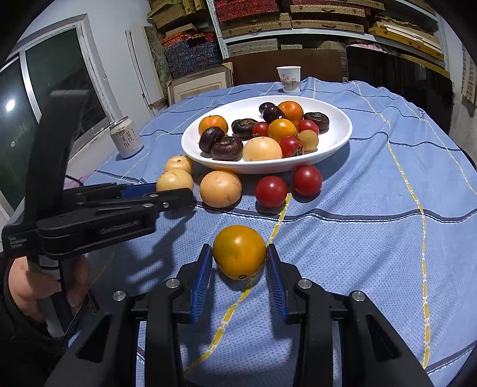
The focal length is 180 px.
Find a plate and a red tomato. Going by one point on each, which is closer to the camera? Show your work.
Plate: at (337, 133), depth ≈ 22.1 cm
Red tomato: at (270, 191), depth ≈ 16.0 cm
Compare the depths: 16.0 < 22.1
Closer to the camera: red tomato
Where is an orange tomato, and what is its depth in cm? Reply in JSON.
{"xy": [209, 121], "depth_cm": 25.8}
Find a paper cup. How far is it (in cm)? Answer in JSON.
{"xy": [290, 77], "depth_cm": 42.1}
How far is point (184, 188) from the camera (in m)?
0.175
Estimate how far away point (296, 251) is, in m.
0.135
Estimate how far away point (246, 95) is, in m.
0.504
